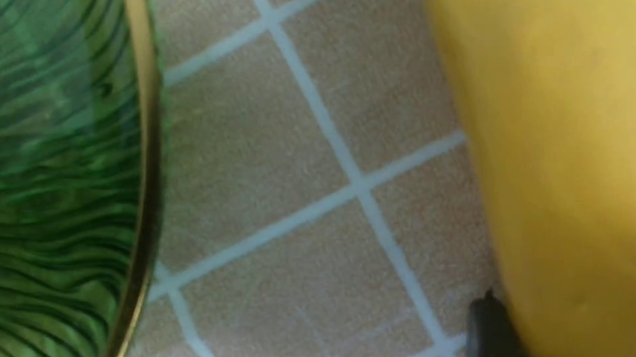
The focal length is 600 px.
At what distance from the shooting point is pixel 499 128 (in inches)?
4.04

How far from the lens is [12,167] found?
0.140m

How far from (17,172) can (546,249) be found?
114mm

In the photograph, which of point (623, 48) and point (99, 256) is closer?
point (623, 48)

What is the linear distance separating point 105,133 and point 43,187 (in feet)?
0.065

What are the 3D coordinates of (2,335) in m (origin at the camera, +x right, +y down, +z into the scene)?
(-0.073, 0.037, 0.145)

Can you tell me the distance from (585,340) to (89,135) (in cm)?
10.8

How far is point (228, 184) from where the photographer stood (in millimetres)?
136

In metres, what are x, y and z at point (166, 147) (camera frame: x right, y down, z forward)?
(-0.034, -0.007, 0.138)

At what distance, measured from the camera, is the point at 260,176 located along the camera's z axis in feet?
0.440

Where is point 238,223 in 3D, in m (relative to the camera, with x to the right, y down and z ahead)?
(-0.018, 0.010, 0.136)

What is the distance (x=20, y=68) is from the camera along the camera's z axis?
13.7 cm

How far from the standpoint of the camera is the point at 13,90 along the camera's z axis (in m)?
0.138

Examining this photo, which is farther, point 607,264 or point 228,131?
point 228,131

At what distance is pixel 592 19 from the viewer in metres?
0.098

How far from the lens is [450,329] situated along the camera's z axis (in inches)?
5.08

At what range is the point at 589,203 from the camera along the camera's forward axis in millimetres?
97

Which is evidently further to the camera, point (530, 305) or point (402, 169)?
point (402, 169)

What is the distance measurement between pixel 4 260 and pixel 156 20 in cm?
6.5

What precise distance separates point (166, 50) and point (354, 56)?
4.2 centimetres

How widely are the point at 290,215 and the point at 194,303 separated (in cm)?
3.1
